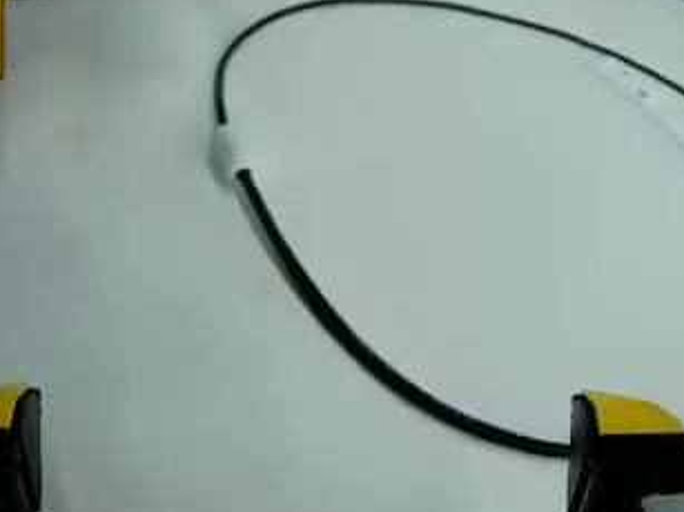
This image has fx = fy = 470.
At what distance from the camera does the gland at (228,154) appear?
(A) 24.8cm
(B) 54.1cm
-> A
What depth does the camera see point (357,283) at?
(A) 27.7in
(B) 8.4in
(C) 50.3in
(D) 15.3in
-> B
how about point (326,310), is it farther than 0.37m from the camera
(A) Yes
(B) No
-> B
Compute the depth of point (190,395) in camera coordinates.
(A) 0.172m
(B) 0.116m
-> A
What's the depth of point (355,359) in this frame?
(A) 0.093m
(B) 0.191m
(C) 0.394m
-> B
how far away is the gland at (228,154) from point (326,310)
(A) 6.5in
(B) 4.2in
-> B
